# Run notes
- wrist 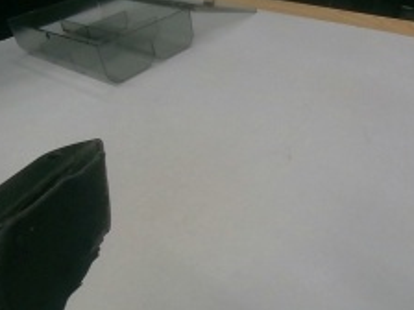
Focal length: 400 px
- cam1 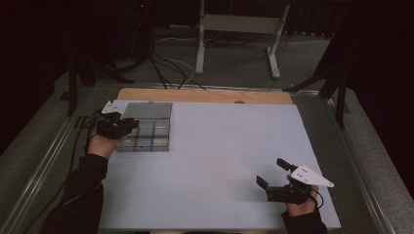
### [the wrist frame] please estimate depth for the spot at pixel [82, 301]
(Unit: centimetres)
~22.0 cm

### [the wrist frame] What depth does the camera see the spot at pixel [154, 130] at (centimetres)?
~33.9 cm

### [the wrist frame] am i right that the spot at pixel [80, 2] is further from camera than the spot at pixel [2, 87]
Yep

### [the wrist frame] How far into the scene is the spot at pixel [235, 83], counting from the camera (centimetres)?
~38.1 cm

